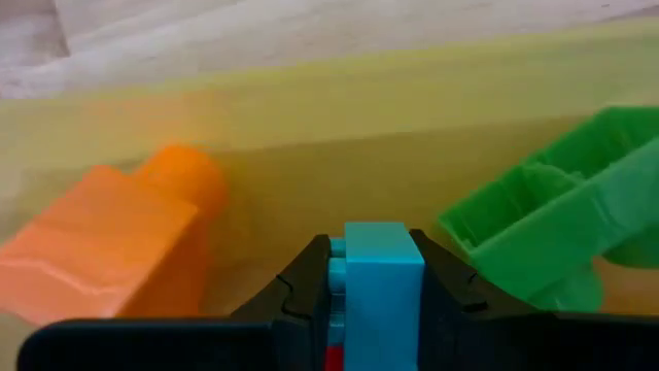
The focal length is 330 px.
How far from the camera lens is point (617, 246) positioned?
8.2cm

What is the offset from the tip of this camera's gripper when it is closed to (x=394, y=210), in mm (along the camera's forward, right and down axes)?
(6, 12, -11)

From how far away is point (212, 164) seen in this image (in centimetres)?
11.2

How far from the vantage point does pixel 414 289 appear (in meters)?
0.08

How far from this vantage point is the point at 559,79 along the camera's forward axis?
0.11 meters

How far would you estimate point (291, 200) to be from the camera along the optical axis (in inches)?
4.67

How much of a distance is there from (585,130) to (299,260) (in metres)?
0.09

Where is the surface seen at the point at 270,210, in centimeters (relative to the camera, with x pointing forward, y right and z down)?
(12.0, -2.2, 0.8)

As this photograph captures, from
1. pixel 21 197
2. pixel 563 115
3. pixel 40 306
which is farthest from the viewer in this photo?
pixel 21 197

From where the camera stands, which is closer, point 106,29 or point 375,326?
point 375,326

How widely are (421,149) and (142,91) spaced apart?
101 mm

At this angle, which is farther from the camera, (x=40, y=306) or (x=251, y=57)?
(x=251, y=57)

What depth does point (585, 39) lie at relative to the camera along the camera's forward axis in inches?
4.09

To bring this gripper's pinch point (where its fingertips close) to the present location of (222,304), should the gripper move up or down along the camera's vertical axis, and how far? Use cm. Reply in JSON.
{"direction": "down", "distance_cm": 2.5}

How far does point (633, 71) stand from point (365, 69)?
0.275 feet

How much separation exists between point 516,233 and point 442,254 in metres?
0.02

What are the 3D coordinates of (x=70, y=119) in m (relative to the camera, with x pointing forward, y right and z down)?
(0.123, -0.098, -0.026)

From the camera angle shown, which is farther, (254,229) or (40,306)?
(254,229)

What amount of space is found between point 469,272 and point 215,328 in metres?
0.06

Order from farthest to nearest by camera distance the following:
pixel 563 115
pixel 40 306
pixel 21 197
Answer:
pixel 21 197, pixel 563 115, pixel 40 306

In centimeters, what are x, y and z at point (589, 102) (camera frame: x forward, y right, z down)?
(10.5, 8.2, -2.8)

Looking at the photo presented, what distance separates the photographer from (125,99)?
120mm

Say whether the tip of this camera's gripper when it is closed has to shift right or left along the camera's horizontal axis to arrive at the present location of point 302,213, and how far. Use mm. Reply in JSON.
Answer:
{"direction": "left", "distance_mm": 21}

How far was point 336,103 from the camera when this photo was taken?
0.11 m

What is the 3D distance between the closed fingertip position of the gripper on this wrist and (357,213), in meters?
0.01

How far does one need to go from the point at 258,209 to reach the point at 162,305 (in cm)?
4.7

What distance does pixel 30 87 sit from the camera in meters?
0.12
